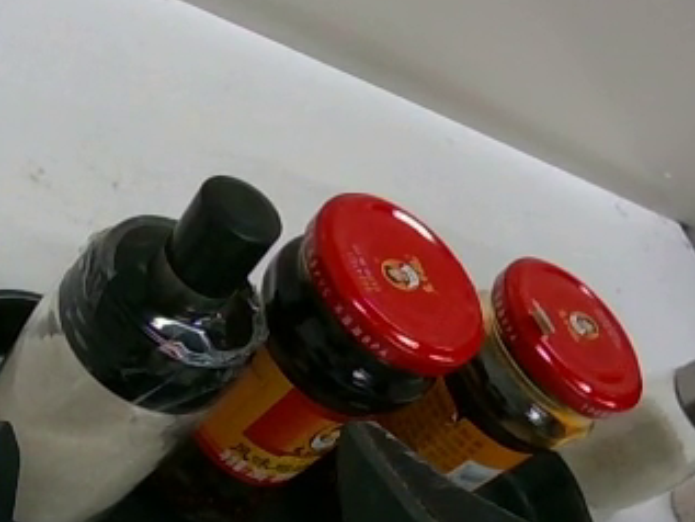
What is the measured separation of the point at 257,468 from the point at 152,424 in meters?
0.065

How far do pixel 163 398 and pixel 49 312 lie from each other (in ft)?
0.147

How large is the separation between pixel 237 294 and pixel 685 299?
0.641 metres

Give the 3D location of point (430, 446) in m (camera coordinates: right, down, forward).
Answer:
(0.031, 0.071, 0.330)

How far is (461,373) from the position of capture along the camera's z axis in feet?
1.038

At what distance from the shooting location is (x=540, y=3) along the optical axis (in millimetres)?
700

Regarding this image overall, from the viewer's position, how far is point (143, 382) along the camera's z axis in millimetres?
230

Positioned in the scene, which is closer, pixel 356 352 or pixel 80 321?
pixel 80 321

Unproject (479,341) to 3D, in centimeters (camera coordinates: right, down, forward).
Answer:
(4.1, 2.6, 27.9)

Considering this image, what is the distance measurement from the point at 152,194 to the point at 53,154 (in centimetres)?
5.5

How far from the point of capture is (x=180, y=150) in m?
0.478

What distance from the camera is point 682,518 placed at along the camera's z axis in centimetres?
55.8

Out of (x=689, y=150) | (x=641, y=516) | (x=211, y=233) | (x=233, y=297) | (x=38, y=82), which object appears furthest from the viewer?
(x=689, y=150)

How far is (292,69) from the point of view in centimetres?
61.9

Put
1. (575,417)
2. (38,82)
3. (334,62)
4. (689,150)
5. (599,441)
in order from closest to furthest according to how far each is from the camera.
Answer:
(575,417) → (38,82) → (599,441) → (334,62) → (689,150)

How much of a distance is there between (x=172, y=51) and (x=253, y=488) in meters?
0.321

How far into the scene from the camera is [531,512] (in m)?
0.467

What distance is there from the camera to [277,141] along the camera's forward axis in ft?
1.786

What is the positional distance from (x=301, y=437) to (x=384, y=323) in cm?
5.9

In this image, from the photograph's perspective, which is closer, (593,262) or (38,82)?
(38,82)

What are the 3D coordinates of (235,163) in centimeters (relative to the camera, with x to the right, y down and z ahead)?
(-6.6, -5.7, 50.2)

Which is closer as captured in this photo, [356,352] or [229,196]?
[229,196]

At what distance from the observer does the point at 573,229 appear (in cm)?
74.5
